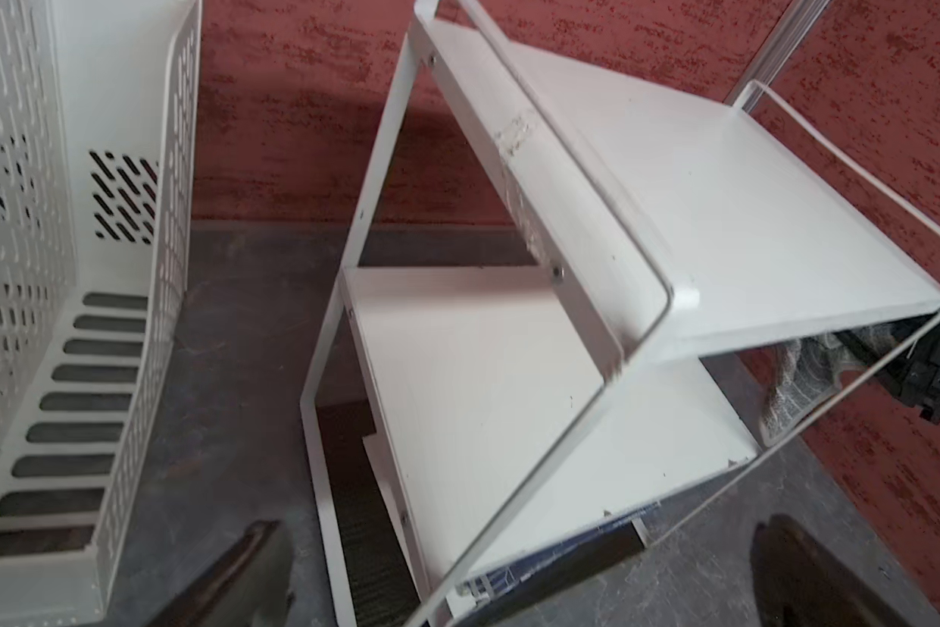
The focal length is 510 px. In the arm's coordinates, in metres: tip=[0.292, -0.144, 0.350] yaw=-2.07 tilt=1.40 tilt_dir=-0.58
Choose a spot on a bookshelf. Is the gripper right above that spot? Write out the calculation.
Bookshelf: at (706, 194)
Going straight down, the gripper lands: below the image
Error right in the image ≈ 0.104 m
Error up in the image ≈ 0.180 m
Image right, in the arm's axes = (cos(yaw), sin(yaw)) = (cos(-2.07), sin(-2.07)) = (-0.479, -0.878)
Image up, in the arm's axes = (-sin(yaw), cos(yaw)) = (0.878, -0.479)
Move = error right × image right + error up × image up = 0.104 × (-0.479, -0.878) + 0.180 × (0.878, -0.479) = (0.108, -0.178) m
New position = tip + move = (0.292, -0.144) + (0.108, -0.178) = (0.400, -0.322) m
Distance to move = √(0.108² + (-0.178)²) = 0.208 m
Lined up (within 0.02 m)? 0.208 ≥ 0.02, so no
